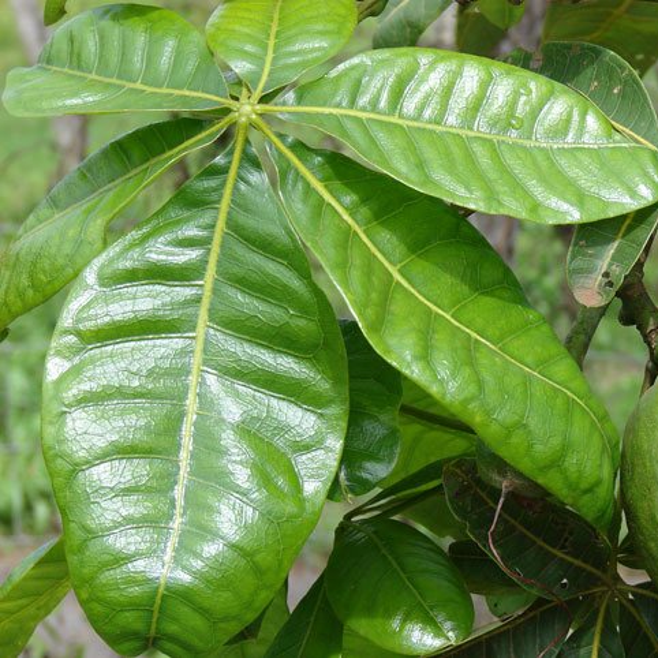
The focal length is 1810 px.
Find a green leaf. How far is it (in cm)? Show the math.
Location: (194, 417)
Opposite edges: (161, 650), (239, 130)
Size in the image = sqrt((239 - 161)^2 + (650 - 130)^2) = 526 px
Real size ≈ 21.0 cm
Distance = focal length * real size / size in the image = 1810 * 21.0 / 526 = 72.3 cm
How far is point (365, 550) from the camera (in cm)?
84.5
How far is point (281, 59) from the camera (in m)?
0.784
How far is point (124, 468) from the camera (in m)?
0.710
